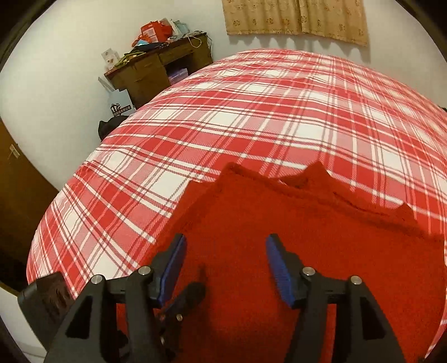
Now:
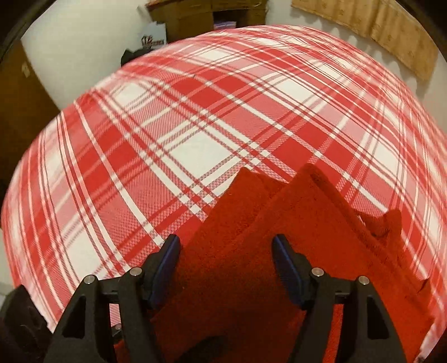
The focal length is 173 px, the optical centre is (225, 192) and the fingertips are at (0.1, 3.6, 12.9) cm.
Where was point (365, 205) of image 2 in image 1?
[289, 172]
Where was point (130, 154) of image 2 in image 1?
[125, 198]
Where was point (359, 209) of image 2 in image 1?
[284, 177]
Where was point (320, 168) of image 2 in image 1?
[244, 164]
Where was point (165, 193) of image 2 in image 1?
[151, 213]
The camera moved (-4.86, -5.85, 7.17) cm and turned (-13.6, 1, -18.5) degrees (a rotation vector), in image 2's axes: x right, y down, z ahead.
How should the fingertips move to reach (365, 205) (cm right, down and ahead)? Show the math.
In image 1: (289, 172)
Lens distortion: too large to triangulate
Depth by eye ≈ 12.7 cm
Right of the camera ≈ 13.8 cm
Down from the camera ≈ 1.3 cm
Offset = (right, down, depth) - fingertips = (13.8, 1.3, 12.7) - (0.1, 3.6, 12.9) = (13.7, -2.3, -0.2) cm
Is that point where the fingertips would close? no
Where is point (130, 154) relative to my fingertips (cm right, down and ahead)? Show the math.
In image 1: (125, 198)
Lens distortion: noticeable, but triangulation still works here
With the camera's turn undone = (125, 198) rotated by (13.6, -1, 18.5) degrees = (127, 122)
Shift in y = 122 - 154 = -32 px
Pixels from centre = 122 - 192 = -70 px
Depth = (focal length · move down - pixels from centre · move ahead) / shift = (173 · (-5.85) - (-70) · 7.17) / (-32) = (-1012.05 - (-501.9)) / (-32) = -510.15 / (-32) = 15.9 cm
Right of the camera ≈ -10.1 cm
Down from the camera ≈ -4.0 cm
Offset = (right, down, depth) - fingertips = (-10.1, -4.0, 15.9) - (0.1, 3.6, 12.9) = (-10.2, -7.6, 3.0) cm
Is that point where the fingertips would close? no
